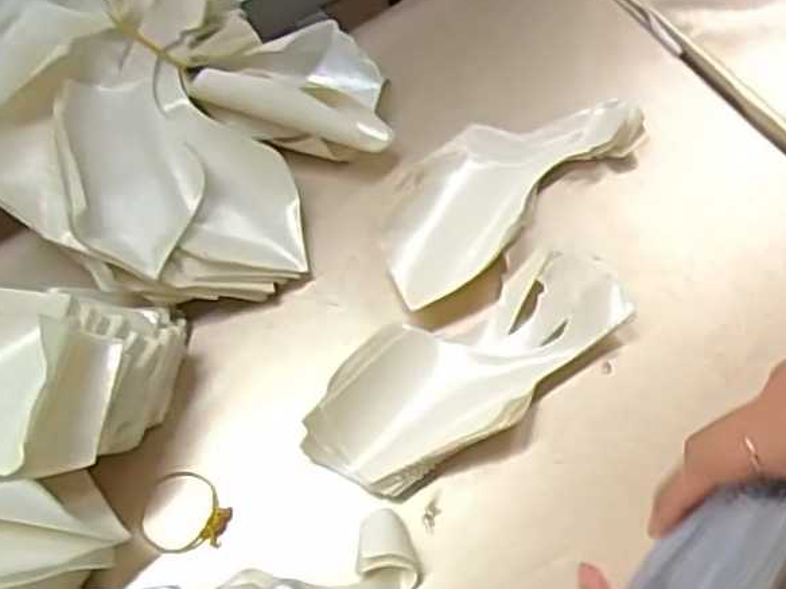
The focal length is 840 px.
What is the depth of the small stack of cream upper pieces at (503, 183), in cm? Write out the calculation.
Endpoints: (399, 297), (634, 105)
Actual span ≈ 18.7 cm
Apparent span = √((634 - 399)² + (297 - 105)²) = 303 px
Depth = focal length × actual span / apparent span = 840 × 18.7 / 303 = 51.8 cm
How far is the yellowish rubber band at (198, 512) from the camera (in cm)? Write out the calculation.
Endpoints: (141, 514), (232, 514)
Actual span ≈ 5.0 cm
Apparent span = 232 - 141 = 91 px
Depth = focal length × actual span / apparent span = 840 × 5.0 / 91 = 46.2 cm
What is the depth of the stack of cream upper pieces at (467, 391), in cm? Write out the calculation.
Endpoints: (314, 463), (609, 274)
Actual span ≈ 19.9 cm
Apparent span = √((609 - 314)² + (463 - 274)²) = 350 px
Depth = focal length × actual span / apparent span = 840 × 19.9 / 350 = 47.8 cm
